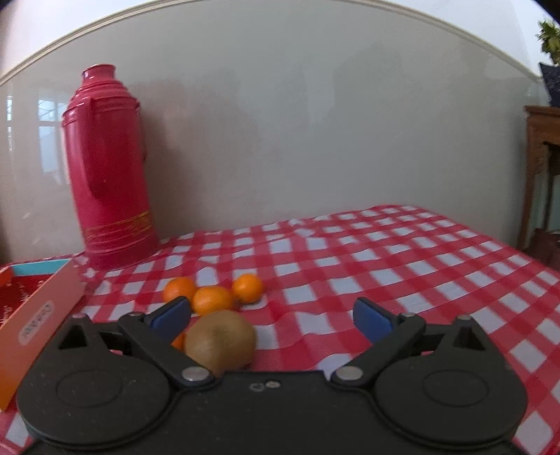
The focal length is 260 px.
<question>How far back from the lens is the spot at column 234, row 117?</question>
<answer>Maybe 47.8 cm.</answer>
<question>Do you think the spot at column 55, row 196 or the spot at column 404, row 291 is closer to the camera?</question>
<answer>The spot at column 404, row 291, it seems.</answer>
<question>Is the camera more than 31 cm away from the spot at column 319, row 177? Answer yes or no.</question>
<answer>yes</answer>
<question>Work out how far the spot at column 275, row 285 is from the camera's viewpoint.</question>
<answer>30.4 cm.</answer>
